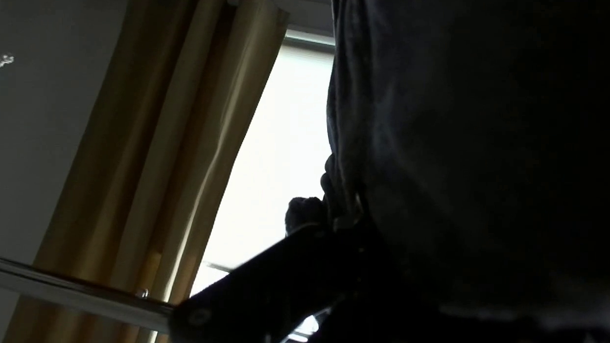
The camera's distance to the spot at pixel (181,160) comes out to 111.6 cm.
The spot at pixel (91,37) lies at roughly 140.1 cm from the camera.
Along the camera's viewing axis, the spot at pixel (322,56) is 131.7 cm out.
